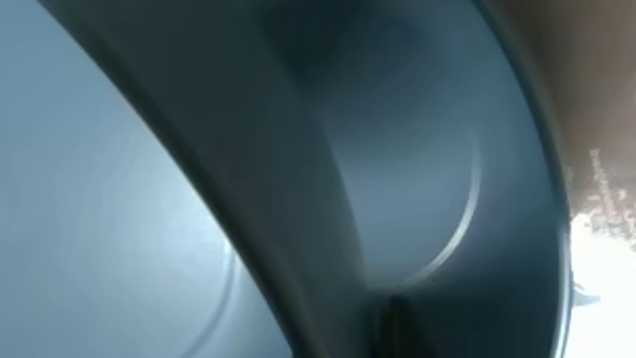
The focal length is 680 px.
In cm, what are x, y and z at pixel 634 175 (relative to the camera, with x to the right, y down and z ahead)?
(8.5, -0.1, 17.7)

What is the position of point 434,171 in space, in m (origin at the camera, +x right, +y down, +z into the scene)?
(0.035, -0.002, 0.198)

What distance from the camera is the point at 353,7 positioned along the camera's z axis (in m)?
0.195

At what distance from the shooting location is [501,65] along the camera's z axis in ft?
0.603

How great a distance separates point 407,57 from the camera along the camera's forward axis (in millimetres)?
194

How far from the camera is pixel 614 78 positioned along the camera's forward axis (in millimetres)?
173

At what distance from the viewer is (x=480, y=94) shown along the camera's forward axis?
0.188 metres

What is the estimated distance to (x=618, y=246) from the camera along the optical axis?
184 mm

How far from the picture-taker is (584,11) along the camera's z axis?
17.2cm

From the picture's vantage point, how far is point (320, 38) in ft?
0.656

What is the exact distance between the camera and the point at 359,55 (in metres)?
0.198

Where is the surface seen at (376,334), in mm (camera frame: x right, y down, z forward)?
(7, 18, 83)
